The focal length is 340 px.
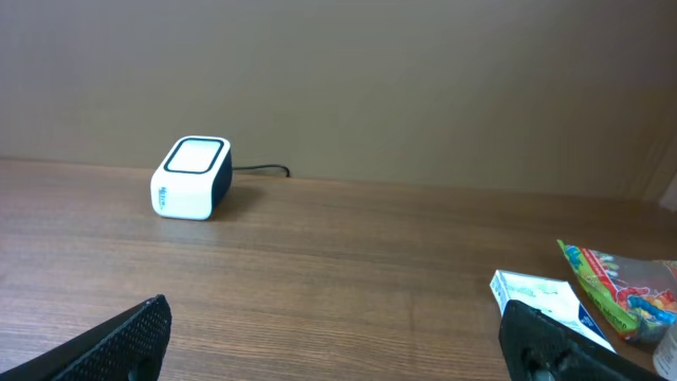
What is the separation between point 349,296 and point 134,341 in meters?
0.31

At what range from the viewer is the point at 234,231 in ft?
1.55

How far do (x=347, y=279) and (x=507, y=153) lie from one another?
392 mm

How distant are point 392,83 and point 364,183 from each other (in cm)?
18.3

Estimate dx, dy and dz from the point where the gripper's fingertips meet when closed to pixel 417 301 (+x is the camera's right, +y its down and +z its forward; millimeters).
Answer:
(88, 85, 272)

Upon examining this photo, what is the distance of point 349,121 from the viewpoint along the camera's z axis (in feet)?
1.95

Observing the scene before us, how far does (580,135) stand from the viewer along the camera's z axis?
579 millimetres

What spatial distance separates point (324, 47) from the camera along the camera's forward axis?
1.793 feet

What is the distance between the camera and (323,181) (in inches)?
25.03

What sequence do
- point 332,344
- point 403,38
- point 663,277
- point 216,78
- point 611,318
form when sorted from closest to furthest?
point 332,344 → point 611,318 → point 663,277 → point 403,38 → point 216,78

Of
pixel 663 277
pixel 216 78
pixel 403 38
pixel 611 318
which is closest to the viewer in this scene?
pixel 611 318

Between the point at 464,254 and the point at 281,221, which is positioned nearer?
the point at 464,254

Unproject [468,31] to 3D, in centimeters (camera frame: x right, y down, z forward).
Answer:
(20.3, -24.2, 52.2)

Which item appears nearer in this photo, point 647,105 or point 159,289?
point 159,289

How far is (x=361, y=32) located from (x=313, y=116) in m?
0.16

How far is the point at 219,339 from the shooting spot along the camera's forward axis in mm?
311

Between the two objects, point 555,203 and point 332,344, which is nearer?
point 332,344

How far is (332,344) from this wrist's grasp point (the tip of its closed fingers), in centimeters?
24.2

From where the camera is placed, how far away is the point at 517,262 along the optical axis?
436 mm

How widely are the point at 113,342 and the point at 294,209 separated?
0.47m

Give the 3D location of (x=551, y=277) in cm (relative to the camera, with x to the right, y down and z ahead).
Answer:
(26.3, 10.8, 41.4)

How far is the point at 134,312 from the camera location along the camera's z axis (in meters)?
0.08

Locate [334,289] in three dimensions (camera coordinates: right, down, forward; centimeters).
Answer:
(-0.1, 11.0, 37.8)

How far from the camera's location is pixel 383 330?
1.078 feet

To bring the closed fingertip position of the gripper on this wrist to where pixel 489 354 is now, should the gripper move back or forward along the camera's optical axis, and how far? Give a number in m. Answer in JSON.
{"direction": "forward", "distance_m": 0.214}

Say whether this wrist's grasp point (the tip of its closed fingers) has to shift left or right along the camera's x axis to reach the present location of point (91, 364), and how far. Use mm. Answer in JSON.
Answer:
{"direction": "left", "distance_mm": 47}

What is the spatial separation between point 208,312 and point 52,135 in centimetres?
56.1
